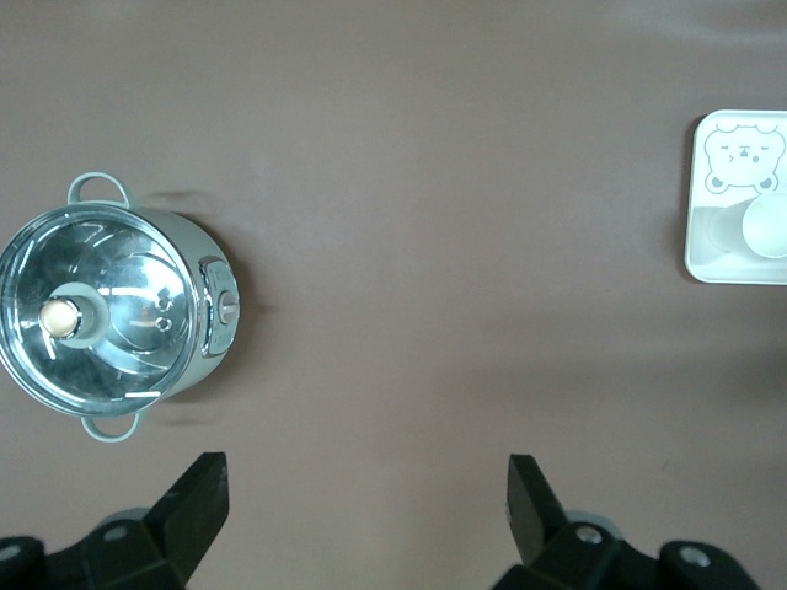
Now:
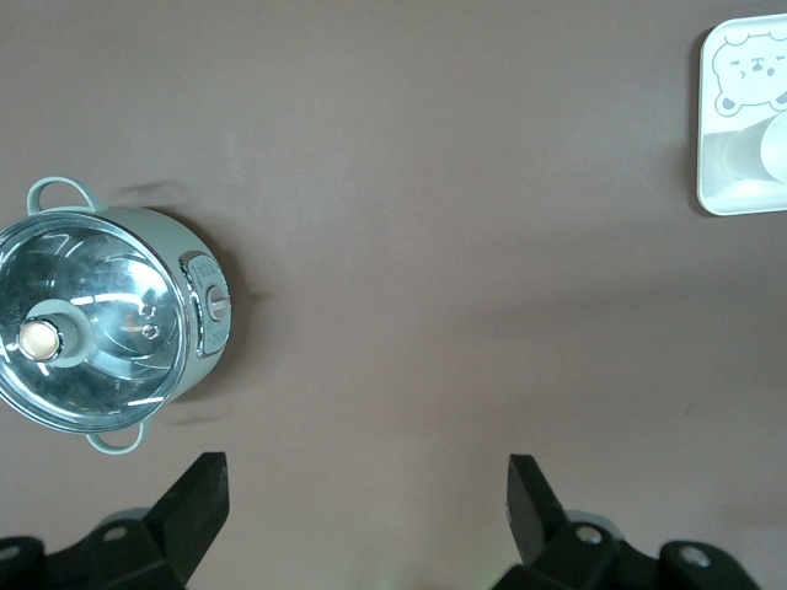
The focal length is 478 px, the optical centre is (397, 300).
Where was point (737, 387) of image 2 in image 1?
[713, 449]
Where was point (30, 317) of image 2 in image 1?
[53, 296]
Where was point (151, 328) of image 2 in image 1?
[164, 321]
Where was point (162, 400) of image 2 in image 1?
[159, 395]
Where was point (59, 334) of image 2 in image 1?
[79, 315]
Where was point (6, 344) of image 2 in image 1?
[22, 322]
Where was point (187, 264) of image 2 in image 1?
[206, 267]
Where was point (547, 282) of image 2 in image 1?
[540, 326]
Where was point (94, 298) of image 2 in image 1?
[110, 290]
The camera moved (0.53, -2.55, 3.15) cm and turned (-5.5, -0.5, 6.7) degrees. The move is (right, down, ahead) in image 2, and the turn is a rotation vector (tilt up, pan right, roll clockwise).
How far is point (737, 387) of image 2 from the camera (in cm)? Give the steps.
In image 1: (713, 449)
Lens distortion: small
With the camera's turn undone = (713, 449) rotated by (5.5, 0.5, -6.7) degrees = (725, 364)
Disparity in y = 364 - 387 = -23 px
Pixels from centre = 364 - 300 = 64 px
Depth = (focal length × move down - pixels from centre × move ahead) / disparity = (478 × (-2.55) - 64 × 3.15) / (-23) = (-1218.9 - 201.6) / (-23) = -1420.5 / (-23) = 61.8 cm
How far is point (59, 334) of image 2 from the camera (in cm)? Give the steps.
In image 1: (79, 315)
Lens distortion: small
With the camera's turn undone = (79, 315) rotated by (5.5, 0.5, -6.7) degrees = (87, 306)
Disparity in x = 87 - 59 = 28 px
Pixels from centre = 87 - 397 = -310 px
Depth = (focal length × move right - pixels from centre × move ahead) / disparity = (478 × 0.53 - (-310) × 3.15) / 28 = (253.34 - (-976.5)) / 28 = 1229.84 / 28 = 43.9 cm
